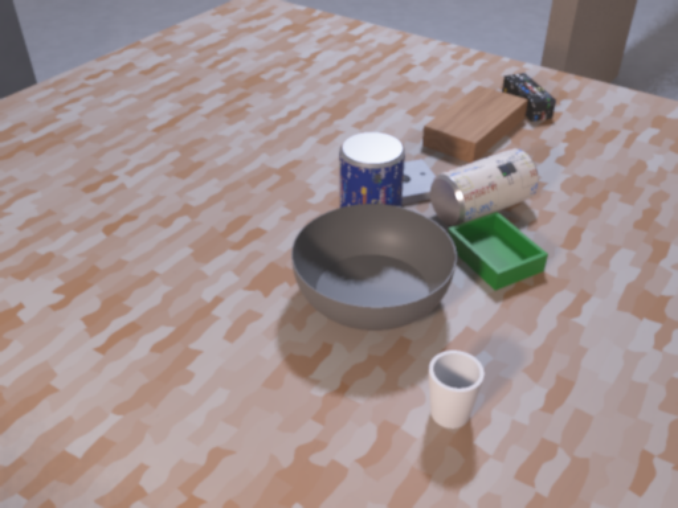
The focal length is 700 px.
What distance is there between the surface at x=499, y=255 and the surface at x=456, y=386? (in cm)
22cm.
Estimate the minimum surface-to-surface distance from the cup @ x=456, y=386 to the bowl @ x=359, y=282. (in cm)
6cm.
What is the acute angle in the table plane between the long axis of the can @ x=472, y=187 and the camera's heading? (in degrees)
60 deg.
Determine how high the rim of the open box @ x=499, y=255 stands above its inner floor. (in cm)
2cm.
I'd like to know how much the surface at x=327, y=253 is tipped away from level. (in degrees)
50 deg.
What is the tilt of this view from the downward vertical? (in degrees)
51 deg.
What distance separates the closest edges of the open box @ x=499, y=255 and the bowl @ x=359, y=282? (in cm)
4cm.
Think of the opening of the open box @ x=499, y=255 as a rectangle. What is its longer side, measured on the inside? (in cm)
8cm.
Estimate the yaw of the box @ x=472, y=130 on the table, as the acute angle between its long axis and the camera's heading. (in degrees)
37 deg.
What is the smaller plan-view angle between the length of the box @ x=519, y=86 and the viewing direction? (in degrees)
16 deg.
